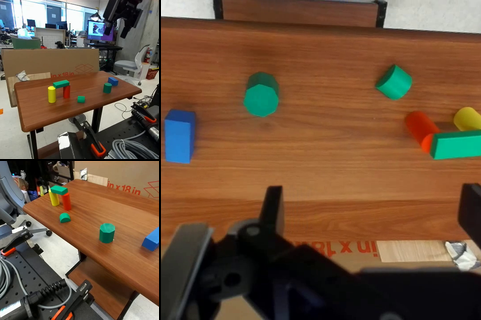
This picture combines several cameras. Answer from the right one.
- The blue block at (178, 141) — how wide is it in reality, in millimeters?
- 34 millimeters
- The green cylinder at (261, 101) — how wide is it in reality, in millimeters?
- 37 millimeters
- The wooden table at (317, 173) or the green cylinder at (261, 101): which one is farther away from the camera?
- The wooden table
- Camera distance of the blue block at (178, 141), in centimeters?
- 39.3 centimeters
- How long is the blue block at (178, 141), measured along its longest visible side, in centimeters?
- 6.5 centimeters
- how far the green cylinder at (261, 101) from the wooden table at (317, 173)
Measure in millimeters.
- 156 millimeters
